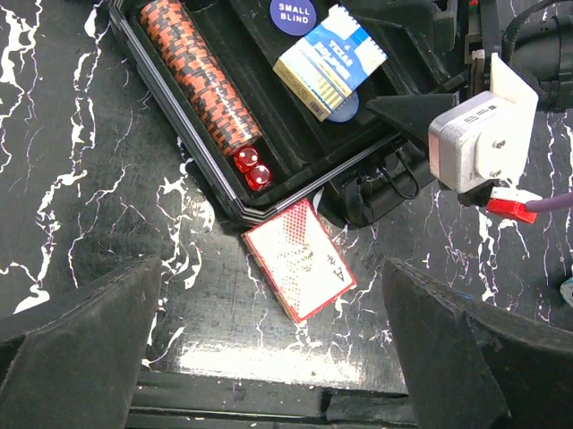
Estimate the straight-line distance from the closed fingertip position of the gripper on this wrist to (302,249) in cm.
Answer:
19.1

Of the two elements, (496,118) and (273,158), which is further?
(273,158)

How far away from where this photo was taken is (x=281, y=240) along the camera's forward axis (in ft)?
1.099

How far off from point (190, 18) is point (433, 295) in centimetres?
30.9

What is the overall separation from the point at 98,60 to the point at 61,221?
14.3cm

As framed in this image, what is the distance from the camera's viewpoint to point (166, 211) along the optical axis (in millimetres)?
330

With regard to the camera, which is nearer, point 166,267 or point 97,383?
point 97,383

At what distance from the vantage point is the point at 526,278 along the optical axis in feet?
1.425

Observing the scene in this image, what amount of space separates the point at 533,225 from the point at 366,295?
8.99 inches

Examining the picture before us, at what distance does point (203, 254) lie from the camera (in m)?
0.334

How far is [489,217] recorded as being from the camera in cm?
43.0

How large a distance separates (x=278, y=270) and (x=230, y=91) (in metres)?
0.153

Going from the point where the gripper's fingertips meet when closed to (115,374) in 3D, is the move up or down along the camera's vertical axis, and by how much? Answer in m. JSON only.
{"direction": "down", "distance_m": 0.025}

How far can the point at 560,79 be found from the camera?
0.779 ft

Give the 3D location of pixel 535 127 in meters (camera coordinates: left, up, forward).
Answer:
(-0.300, 0.105, 0.470)

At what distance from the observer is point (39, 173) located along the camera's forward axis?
304mm

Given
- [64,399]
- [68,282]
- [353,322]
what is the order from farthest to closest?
[353,322] → [68,282] → [64,399]

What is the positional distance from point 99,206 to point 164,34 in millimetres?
149

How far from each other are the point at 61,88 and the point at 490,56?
32.0 cm

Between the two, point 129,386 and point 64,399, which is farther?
point 129,386

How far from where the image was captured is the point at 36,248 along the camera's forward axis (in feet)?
0.971

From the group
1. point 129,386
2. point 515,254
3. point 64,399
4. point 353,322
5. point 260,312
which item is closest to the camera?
point 64,399

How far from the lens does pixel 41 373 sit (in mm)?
72

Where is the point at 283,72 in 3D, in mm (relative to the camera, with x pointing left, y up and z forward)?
(3, 125, 340)

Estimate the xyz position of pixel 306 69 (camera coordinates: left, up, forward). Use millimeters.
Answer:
(-17, 126, 337)

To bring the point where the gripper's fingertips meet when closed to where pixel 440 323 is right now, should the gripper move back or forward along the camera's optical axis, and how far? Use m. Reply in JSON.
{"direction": "back", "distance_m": 0.052}

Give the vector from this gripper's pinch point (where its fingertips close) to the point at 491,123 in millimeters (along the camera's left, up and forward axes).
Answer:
(-111, 65, 50)
